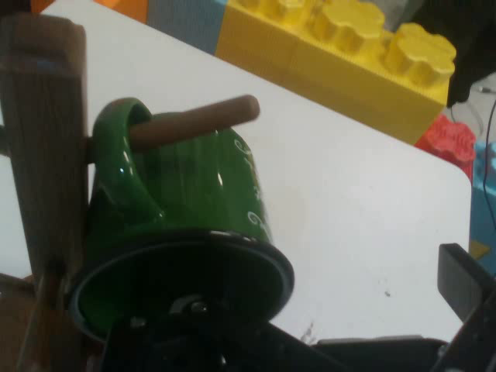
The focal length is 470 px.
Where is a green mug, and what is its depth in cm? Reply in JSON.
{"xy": [178, 230], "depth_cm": 15.4}
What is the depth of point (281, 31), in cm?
94.4
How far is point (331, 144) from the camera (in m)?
0.615
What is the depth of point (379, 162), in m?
0.620
